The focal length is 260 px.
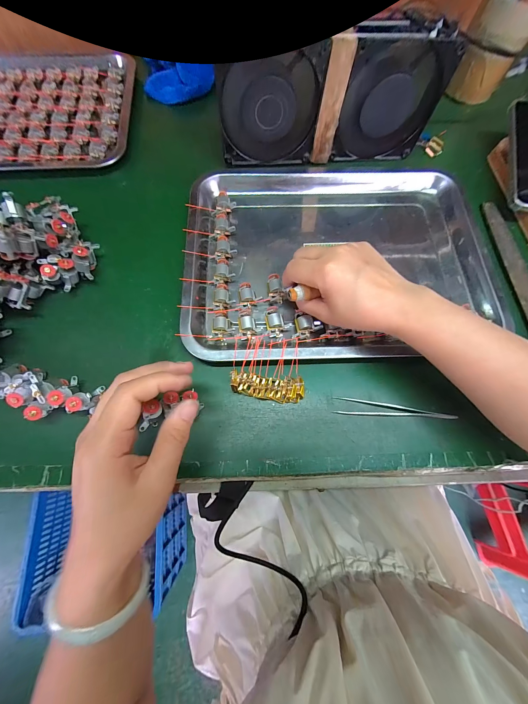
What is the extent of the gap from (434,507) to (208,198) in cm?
53.9

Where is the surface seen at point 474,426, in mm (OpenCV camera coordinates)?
(207, 74, 253)

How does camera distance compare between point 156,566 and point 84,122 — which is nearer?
point 84,122

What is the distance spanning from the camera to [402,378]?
0.271m

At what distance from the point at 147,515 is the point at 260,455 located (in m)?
0.112

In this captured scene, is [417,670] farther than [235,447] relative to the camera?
No

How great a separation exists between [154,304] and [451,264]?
1.185 ft

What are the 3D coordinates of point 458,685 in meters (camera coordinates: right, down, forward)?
(0.108, 0.185, 0.143)

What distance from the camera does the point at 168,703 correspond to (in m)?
0.737

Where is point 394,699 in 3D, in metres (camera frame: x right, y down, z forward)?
(0.076, 0.204, 0.151)

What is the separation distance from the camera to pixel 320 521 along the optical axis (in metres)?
0.370

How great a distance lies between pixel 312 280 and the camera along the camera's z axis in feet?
0.707

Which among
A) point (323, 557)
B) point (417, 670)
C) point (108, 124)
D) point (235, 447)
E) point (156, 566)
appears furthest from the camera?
point (156, 566)

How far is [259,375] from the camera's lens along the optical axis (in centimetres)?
25.5

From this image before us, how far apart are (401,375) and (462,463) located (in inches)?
3.80

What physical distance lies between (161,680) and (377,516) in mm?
945

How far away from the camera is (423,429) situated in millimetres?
253

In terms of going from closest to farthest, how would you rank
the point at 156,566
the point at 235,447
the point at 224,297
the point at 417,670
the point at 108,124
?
the point at 417,670
the point at 235,447
the point at 224,297
the point at 108,124
the point at 156,566

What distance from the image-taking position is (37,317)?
0.943ft

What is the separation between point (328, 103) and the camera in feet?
0.997

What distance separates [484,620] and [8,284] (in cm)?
49.0

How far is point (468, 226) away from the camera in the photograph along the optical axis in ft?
1.047

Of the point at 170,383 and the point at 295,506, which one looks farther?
the point at 295,506
